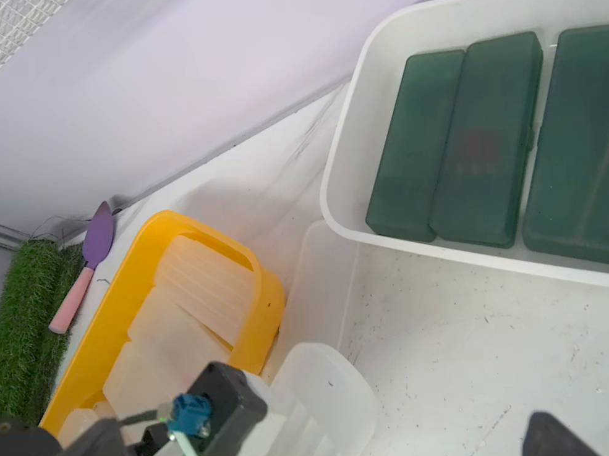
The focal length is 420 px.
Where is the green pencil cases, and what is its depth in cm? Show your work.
Pixel: (580, 141)
Edges: (570, 256), (603, 25)
Span in pixels = √((603 − 570)² + (256 − 25)²) = 233 px
Physical span ≈ 19.6 cm
Depth = focal length × physical span ÷ span in pixels = 420 × 19.6 ÷ 233 = 35.3 cm
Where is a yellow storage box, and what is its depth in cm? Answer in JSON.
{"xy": [271, 298], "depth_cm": 44.1}
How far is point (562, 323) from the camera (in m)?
0.33
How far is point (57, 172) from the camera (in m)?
0.70
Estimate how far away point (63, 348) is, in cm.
68.1
